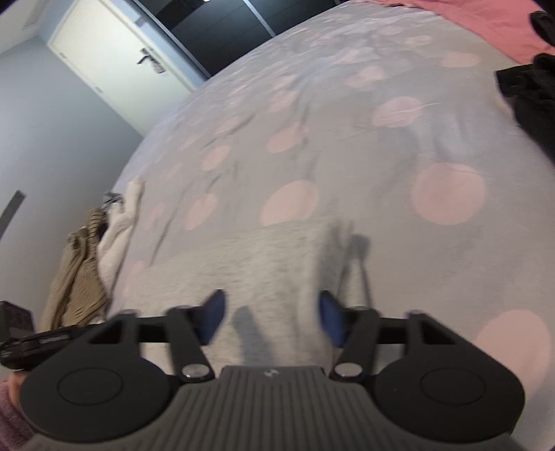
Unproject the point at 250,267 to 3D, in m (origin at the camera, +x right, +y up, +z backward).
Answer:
(-0.015, -0.022, -0.167)

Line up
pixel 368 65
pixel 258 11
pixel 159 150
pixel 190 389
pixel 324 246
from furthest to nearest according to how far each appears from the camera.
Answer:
pixel 258 11, pixel 159 150, pixel 368 65, pixel 324 246, pixel 190 389

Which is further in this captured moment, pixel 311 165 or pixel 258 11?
pixel 258 11

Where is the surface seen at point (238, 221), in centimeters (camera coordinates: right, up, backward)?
(-4.5, 1.5, -33.4)

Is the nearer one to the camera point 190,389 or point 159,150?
point 190,389

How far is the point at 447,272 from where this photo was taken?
0.158 metres

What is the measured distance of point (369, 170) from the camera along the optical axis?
255 mm

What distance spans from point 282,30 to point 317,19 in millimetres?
1147

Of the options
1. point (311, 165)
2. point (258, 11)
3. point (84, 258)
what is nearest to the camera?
point (311, 165)

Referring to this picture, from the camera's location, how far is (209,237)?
1.153ft

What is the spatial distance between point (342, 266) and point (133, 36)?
2745 mm

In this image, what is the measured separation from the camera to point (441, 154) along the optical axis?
211 mm

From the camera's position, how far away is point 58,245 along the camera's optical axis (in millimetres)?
1407

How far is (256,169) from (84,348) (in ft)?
1.165

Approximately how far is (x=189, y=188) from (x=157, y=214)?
0.328ft

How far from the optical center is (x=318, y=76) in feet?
1.539

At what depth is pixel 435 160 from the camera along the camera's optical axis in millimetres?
211

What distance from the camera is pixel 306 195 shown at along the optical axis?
0.948 ft

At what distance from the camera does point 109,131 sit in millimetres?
2106

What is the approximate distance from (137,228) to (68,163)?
1864 mm

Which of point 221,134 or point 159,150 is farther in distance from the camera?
point 159,150

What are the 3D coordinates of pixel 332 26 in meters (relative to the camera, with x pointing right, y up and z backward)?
(0.217, 0.756, -0.712)

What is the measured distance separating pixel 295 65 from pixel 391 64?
0.336 m
